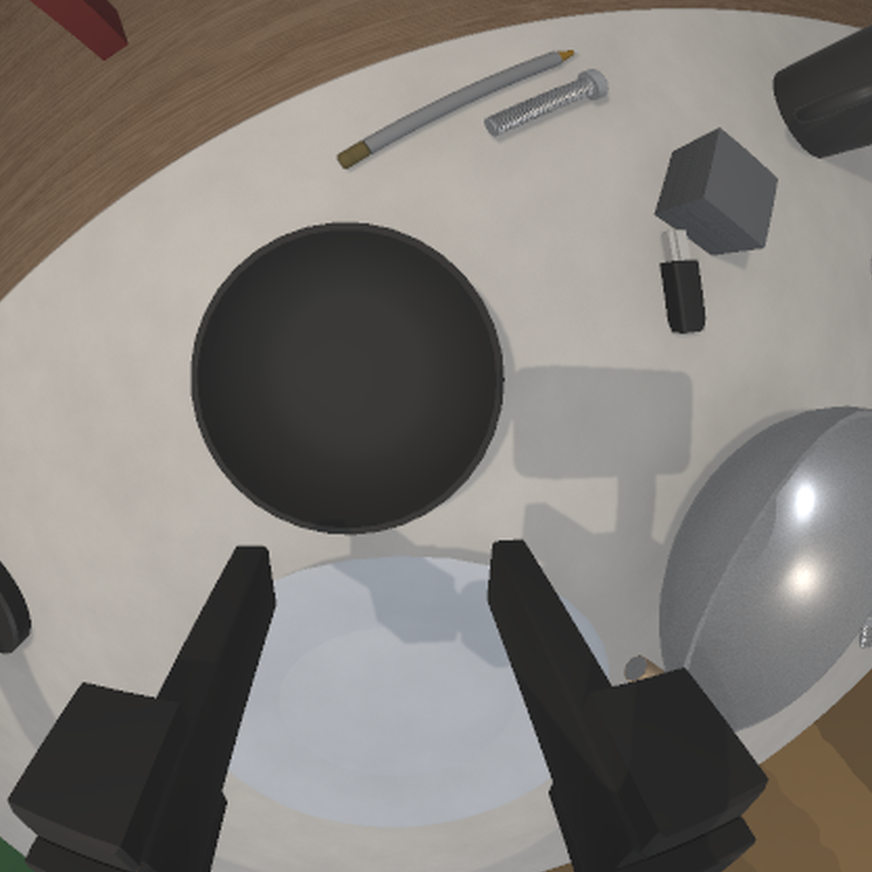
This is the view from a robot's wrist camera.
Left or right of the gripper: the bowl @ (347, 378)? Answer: left
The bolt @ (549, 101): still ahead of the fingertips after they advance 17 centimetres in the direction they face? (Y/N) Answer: N
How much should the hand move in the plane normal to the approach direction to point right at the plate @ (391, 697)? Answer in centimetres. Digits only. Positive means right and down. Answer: (0.5, 13.9)
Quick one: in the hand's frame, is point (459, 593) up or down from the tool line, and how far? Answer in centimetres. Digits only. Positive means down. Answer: 5.4
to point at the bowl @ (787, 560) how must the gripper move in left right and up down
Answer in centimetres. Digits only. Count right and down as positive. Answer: (27.1, 6.6)
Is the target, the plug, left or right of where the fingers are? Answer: right
